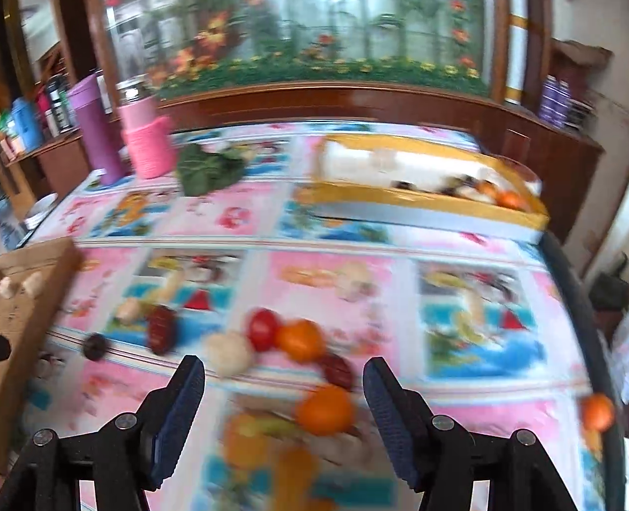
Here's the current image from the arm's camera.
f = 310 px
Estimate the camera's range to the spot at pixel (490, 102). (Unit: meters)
Roughly 1.057 m.
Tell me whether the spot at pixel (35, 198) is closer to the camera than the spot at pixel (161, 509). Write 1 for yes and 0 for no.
0
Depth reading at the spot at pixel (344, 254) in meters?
The camera is 0.305 m from the spot at pixel (344, 254).
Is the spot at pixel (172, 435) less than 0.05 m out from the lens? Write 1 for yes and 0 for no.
0
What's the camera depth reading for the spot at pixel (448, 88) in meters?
Roughly 1.106 m.
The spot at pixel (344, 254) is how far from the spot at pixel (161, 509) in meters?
My estimate is 0.274 m.
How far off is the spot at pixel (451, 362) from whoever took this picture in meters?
0.212 m.
